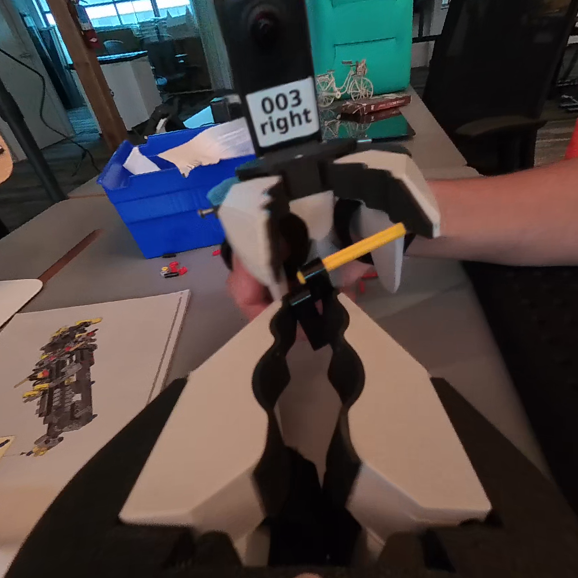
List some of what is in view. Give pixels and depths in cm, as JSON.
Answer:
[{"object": "blue bin", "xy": [162, 213], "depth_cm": 46.5}, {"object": "grey table", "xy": [419, 334], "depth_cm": 30.2}, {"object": "dark chair", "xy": [517, 31], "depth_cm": 104.7}, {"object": "yellow axle", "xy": [354, 248], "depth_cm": 12.9}, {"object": "open instruction booklet", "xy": [69, 381], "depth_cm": 31.5}]

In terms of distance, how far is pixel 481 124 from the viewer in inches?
35.79

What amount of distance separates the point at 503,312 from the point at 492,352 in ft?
0.116

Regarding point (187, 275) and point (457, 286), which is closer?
point (457, 286)

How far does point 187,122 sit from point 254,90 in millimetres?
1166

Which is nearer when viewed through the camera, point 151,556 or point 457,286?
point 151,556

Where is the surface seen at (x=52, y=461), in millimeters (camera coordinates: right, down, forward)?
(-161, 120, 245)

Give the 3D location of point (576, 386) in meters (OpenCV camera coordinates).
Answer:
(0.183, 0.062, 0.210)

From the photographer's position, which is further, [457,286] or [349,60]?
[349,60]

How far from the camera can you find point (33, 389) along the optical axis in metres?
0.314

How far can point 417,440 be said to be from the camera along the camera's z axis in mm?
72

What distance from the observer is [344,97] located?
1227mm

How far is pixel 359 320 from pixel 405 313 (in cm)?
22.9

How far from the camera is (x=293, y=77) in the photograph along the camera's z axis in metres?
0.226

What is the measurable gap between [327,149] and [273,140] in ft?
0.162

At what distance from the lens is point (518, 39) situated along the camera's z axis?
1.041m

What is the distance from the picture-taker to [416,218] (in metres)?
0.119

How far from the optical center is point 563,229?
28.2 cm
